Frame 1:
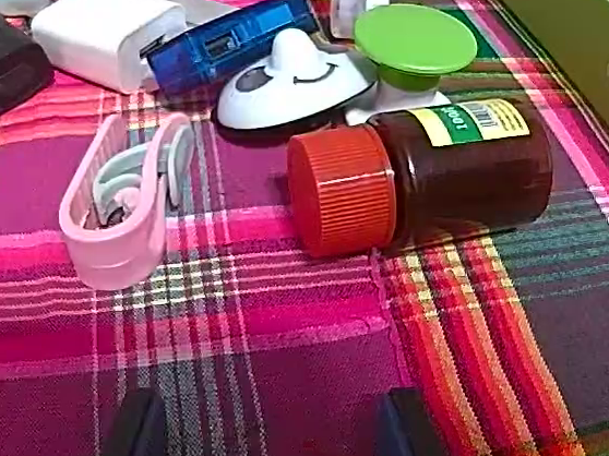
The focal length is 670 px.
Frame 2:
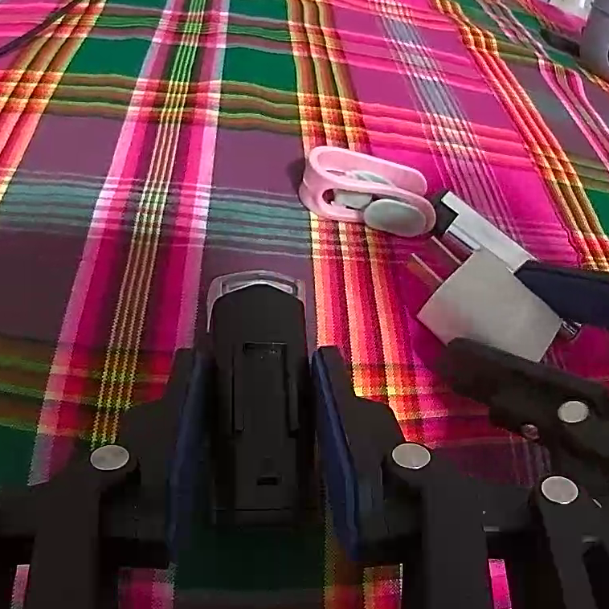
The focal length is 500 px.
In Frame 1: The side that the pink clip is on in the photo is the left.
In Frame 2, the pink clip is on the right.
